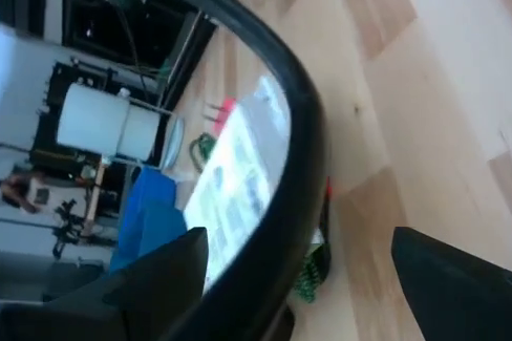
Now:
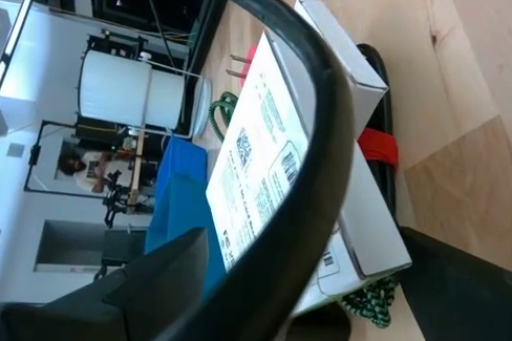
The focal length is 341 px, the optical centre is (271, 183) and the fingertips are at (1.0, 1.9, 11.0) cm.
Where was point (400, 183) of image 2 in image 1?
[332, 208]
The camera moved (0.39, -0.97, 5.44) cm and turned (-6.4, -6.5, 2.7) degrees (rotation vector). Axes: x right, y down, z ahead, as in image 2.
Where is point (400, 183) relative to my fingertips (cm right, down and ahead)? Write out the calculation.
Match in image 1: (332, 208)
Lens distortion: small
With the camera's turn undone = (332, 208) rotated by (6.4, 6.5, -2.7) degrees = (373, 166)
Shift in x = 373 − 400 = -27 px
Pixels from centre = 373 − 271 = 102 px
Depth = (focal length × move right − pixels from centre × move ahead) ÷ shift = (341 × 0.39 − 102 × 5.44) ÷ (-27) = (132.99 − 554.88) ÷ (-27) = -421.89 ÷ (-27) = 15.6 cm
Right of the camera = (x − centre x) × depth ÷ focal length = (400 − 271) × 15.6 ÷ 341 = 5.9 cm
Down from the camera = (y − centre y) × depth ÷ focal length = (183 − 183) × 15.6 ÷ 341 = 0.0 cm
Offset = (right, down, depth) − fingertips = (5.9, 0.0, 15.6) − (1.0, 1.9, 11.0) = (4.9, -1.9, 4.6) cm
Is that point where the fingertips would close? no
